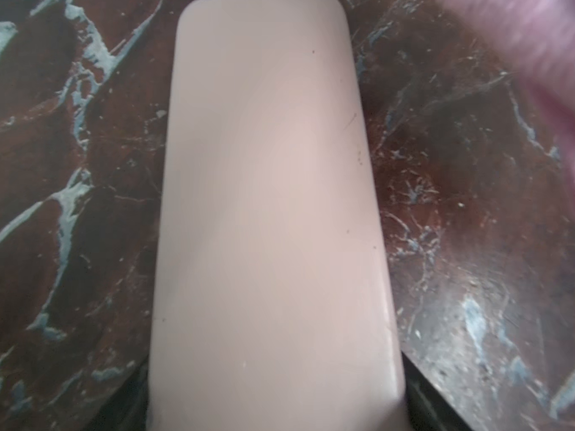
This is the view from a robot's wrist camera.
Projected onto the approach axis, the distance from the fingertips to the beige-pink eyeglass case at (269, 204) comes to 1.5 centimetres.
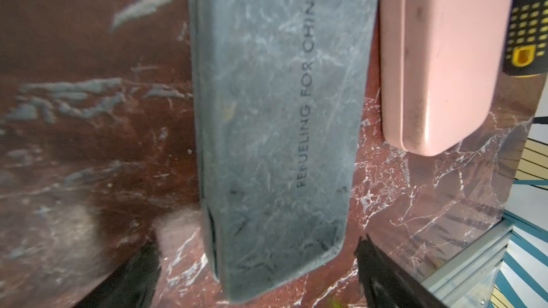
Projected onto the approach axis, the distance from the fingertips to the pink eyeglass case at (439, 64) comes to 4.6 centimetres.
